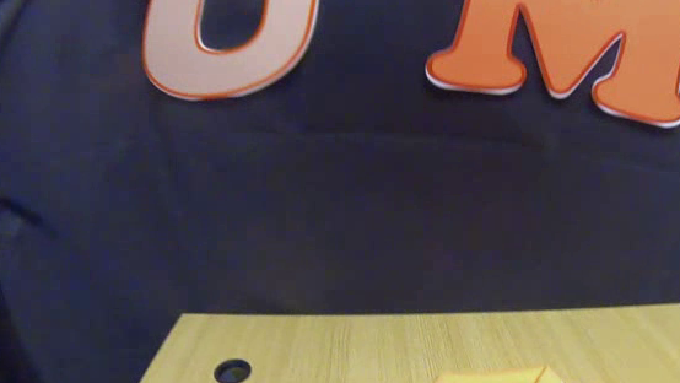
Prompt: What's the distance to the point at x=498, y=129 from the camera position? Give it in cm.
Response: 47 centimeters

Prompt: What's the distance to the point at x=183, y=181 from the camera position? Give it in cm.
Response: 56 centimeters

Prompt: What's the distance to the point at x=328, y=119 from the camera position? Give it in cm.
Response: 50 centimeters

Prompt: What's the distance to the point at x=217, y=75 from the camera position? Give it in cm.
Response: 50 centimeters

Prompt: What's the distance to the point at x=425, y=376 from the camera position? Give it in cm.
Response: 46 centimeters

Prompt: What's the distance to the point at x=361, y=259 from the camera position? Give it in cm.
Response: 57 centimeters

